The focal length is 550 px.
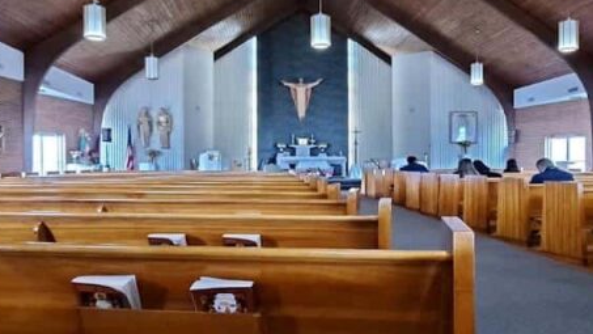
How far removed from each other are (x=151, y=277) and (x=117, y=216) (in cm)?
65

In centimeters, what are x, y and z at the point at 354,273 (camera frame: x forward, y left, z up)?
(129, -14, -25)

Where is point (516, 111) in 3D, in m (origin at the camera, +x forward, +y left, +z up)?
(13.32, -5.53, 1.37)

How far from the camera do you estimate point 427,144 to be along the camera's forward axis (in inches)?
580

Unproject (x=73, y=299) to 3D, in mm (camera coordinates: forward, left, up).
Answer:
(1426, 553, -333)

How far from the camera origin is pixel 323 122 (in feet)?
53.4

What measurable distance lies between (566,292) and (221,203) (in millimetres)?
2136

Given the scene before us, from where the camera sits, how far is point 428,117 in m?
14.6

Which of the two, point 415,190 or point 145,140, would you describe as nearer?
point 415,190

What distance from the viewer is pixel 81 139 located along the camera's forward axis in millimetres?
12423

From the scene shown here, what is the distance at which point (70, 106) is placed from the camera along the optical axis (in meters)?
12.1

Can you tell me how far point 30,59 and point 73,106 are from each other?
256 centimetres

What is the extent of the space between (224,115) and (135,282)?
14542 mm

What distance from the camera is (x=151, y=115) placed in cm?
1373

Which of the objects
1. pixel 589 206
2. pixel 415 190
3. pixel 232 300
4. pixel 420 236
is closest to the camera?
pixel 232 300

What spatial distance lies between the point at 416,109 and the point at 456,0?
4.43 m

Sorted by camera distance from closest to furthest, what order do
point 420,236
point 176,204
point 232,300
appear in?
point 232,300, point 176,204, point 420,236

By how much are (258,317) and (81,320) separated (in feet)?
1.47

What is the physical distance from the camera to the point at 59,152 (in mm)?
11861

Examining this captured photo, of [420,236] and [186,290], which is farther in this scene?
[420,236]

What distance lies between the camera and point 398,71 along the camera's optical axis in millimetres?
15155

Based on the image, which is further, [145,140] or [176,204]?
[145,140]

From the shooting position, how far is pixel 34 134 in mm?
10602
